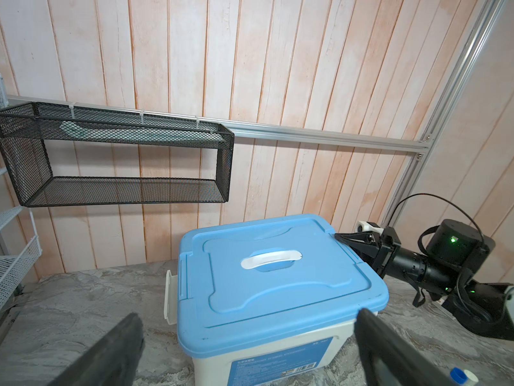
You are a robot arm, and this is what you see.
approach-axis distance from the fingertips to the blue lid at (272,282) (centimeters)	20
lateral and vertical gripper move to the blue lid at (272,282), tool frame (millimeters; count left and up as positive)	[-44, -189]
